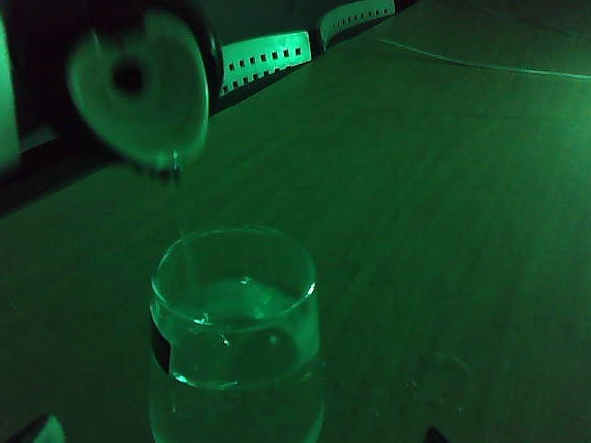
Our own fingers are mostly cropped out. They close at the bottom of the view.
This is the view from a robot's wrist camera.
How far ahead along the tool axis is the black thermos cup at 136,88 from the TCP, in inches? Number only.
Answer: 3.7
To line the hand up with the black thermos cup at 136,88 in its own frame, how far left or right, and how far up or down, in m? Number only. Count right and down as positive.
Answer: [-0.040, -0.045]
